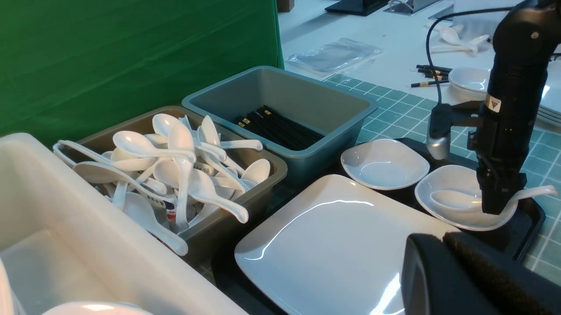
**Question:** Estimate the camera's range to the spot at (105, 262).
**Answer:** That's 453 millimeters.

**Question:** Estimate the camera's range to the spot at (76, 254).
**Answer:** That's 545 millimeters.

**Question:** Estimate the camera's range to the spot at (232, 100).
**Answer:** That's 801 millimeters.

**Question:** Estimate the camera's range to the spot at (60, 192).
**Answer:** That's 471 millimeters.

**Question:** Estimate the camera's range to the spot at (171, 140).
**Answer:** That's 564 millimeters.

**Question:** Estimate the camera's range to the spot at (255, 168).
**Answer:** That's 569 millimeters.

